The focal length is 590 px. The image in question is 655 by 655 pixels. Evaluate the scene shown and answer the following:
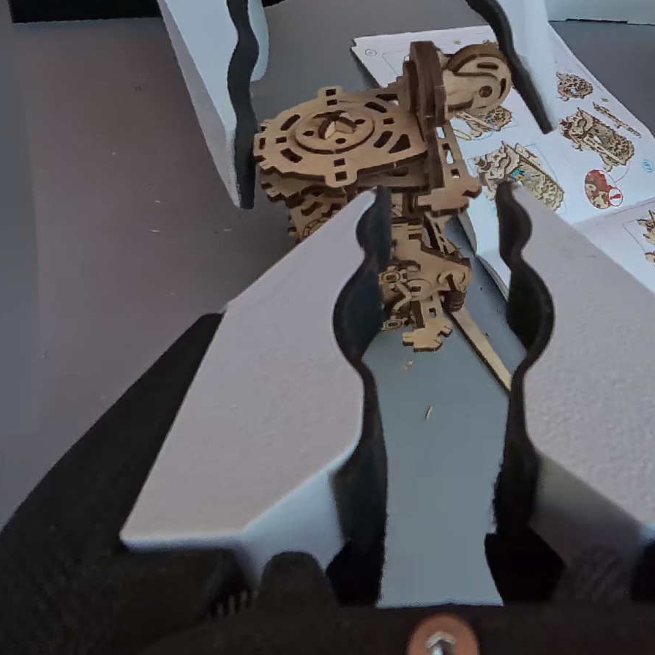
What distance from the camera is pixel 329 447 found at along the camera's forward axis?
77 mm

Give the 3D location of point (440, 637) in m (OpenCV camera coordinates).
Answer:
(0.011, 0.027, 0.056)

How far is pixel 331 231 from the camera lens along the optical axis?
0.379ft

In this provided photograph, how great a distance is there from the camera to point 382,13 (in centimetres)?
33.7

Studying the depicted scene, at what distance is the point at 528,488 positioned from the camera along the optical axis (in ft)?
0.24

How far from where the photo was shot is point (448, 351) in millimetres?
248

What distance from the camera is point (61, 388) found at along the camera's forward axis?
23.3 cm

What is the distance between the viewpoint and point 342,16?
1.088 ft

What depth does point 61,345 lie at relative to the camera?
239mm

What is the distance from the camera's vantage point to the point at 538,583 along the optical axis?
0.21 meters
